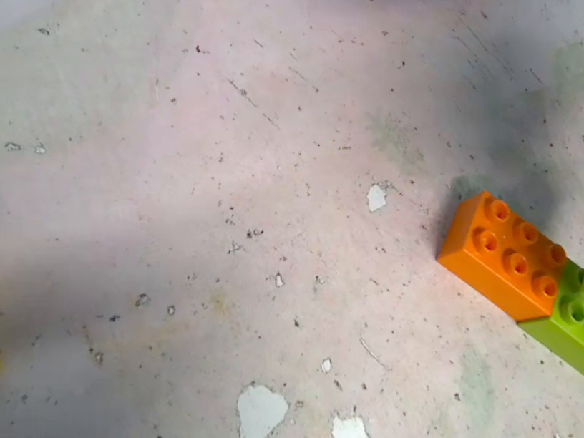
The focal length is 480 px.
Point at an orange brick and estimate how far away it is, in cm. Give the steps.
Location: (509, 263)
Endpoints: (480, 293), (532, 224)
Size in pixels = sqrt((532 - 480)^2 + (293 - 224)^2) = 86 px
Physical size ≈ 3.6 cm
Depth = focal length * physical size / size in pixels = 480 * 3.6 / 86 = 20.1 cm
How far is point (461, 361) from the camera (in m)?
0.205
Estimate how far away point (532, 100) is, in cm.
26.7
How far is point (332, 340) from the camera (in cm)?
19.0
